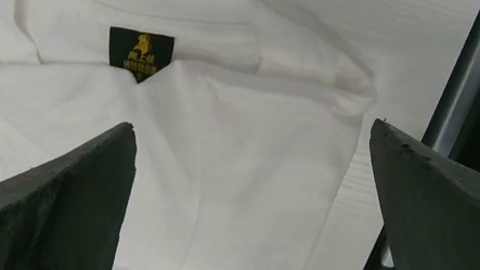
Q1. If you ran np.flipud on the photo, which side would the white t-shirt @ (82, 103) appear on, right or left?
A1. left

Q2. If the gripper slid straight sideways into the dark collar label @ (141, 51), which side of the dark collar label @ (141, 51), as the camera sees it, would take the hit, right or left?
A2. right

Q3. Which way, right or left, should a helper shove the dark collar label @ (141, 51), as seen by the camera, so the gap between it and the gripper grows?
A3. left

